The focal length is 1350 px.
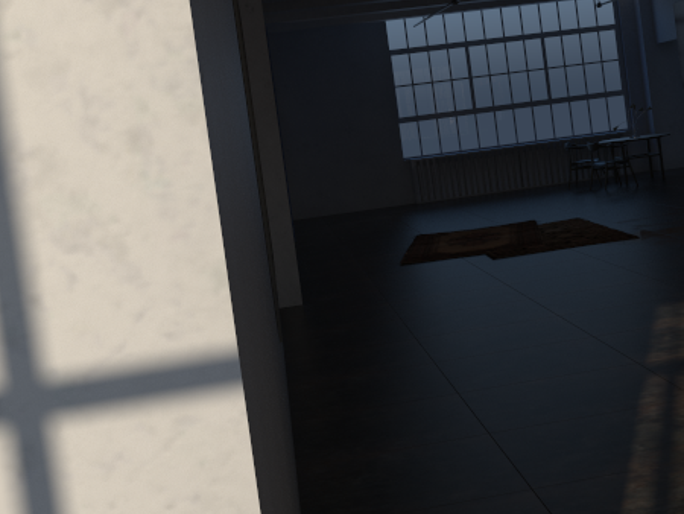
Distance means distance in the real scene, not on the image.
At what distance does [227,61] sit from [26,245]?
1705mm

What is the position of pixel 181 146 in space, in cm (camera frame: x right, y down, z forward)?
(-15, -11, 134)

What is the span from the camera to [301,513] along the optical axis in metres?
5.98

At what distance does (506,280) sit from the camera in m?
12.7

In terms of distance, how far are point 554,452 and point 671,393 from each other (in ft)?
3.68

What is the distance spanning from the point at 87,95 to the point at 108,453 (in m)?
0.35

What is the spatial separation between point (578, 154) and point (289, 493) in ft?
76.0

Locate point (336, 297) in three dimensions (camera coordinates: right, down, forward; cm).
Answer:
(-4, 39, 1330)

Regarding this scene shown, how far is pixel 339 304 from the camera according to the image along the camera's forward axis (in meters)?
12.7

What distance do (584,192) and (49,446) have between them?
72.2 feet

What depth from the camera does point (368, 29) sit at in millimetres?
25833

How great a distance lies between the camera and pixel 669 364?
7.82 meters

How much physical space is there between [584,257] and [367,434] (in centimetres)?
680

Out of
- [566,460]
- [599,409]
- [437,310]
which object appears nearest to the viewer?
[566,460]

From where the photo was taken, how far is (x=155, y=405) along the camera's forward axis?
4.47ft

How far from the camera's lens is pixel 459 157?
2591 cm

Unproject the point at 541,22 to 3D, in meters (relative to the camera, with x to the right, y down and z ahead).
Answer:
(3.91, -4.63, 26.12)

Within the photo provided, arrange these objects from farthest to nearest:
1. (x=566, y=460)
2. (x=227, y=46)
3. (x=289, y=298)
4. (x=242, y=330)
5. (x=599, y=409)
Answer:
(x=289, y=298) → (x=599, y=409) → (x=566, y=460) → (x=227, y=46) → (x=242, y=330)

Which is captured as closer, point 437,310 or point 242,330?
point 242,330

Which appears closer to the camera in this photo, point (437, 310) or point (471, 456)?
point (471, 456)

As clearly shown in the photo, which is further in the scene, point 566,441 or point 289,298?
point 289,298

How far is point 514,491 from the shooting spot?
18.9 feet

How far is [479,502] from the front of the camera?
5.69 metres
